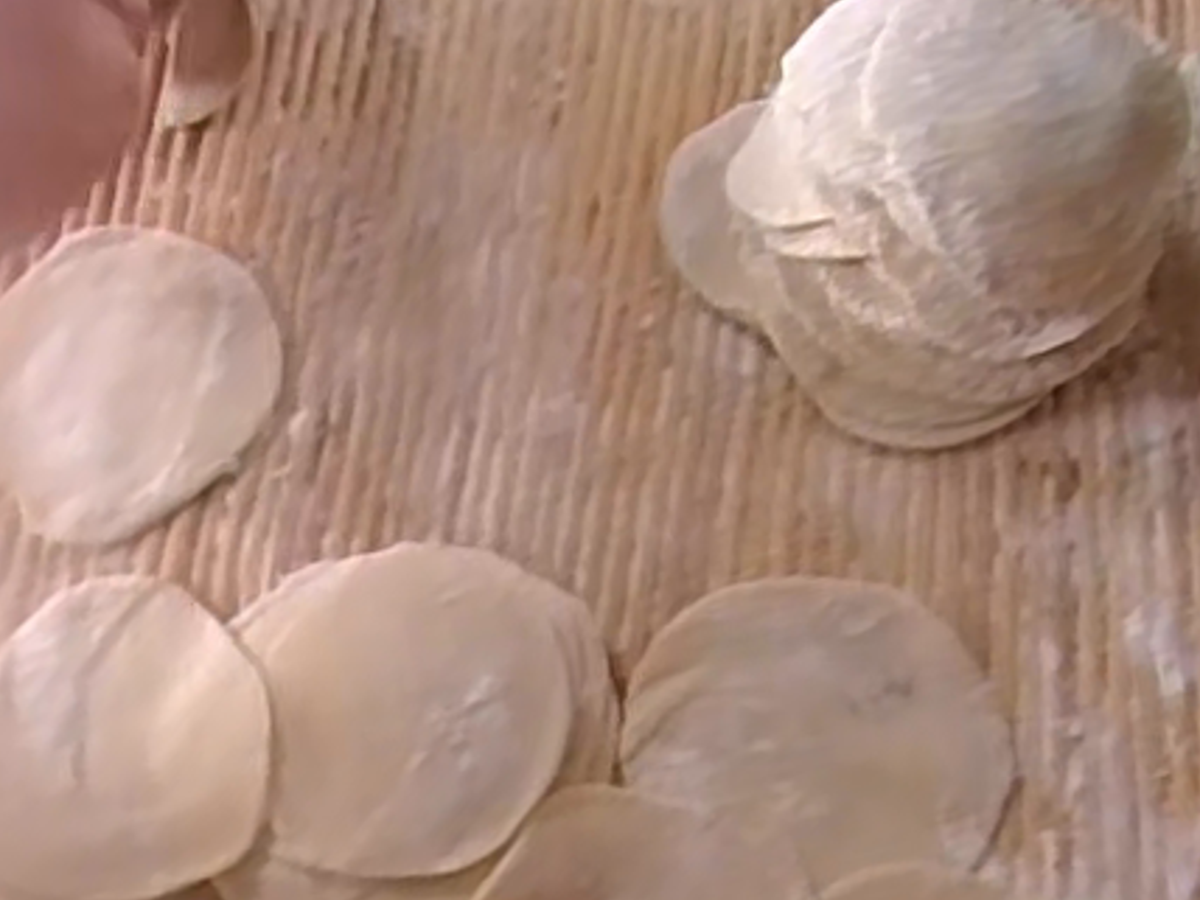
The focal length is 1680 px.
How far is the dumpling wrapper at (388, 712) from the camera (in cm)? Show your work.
Edges: (407, 544), (407, 878)
True span ≈ 5.5 cm
Span in the image = 878 - 544 = 334 px
Depth = focal length * true span / span in the image = 1680 * 5.5 / 334 = 27.7 cm
